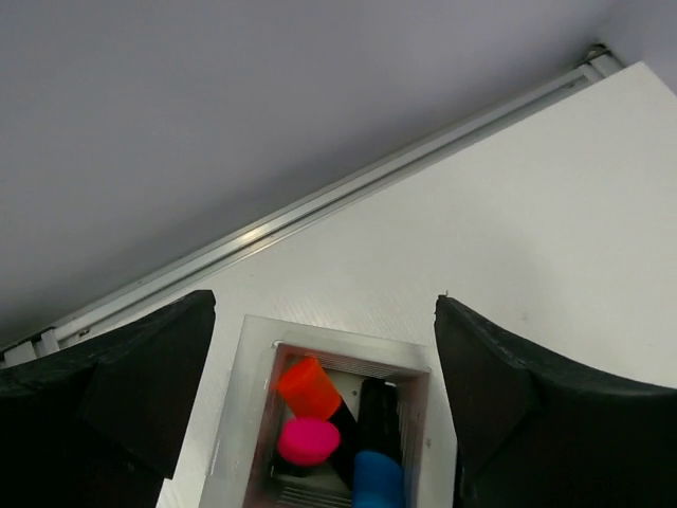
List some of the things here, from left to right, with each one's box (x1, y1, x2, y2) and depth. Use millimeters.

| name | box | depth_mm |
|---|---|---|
| clear plastic container | [200, 316, 431, 508] | 176 |
| orange capped marker | [276, 357, 358, 489] | 202 |
| pink capped marker | [277, 417, 341, 468] | 185 |

